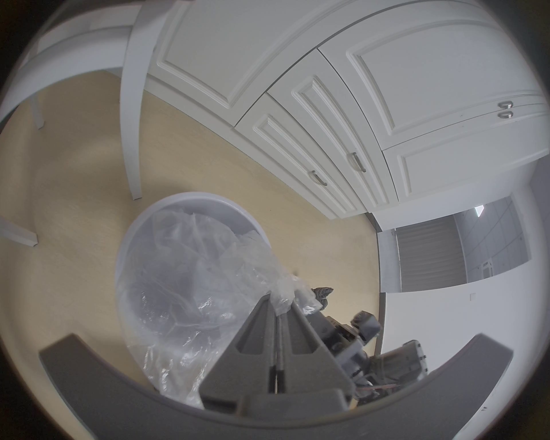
[INFO] the surface at (318, 149) or the surface at (314, 188) in front: The surface at (318, 149)
[INFO] d(the surface at (318, 149), the surface at (269, 231)): 36.8 cm
[INFO] the surface at (313, 222)–the surface at (358, 285) distance: 83.0 cm
[INFO] the surface at (378, 245) camera depth: 206.6 cm
[INFO] Euclidean the surface at (327, 130)–the surface at (314, 188): 31.6 cm
